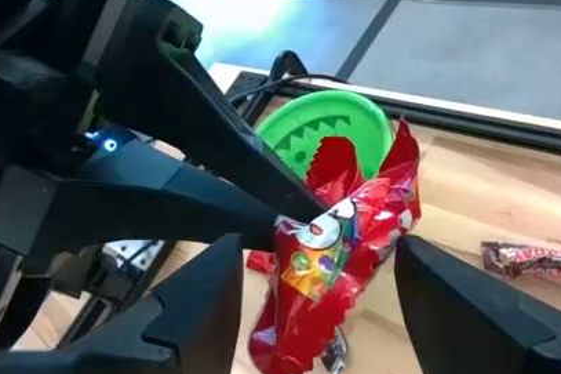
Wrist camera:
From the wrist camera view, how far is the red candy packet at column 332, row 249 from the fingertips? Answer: 0.7 cm
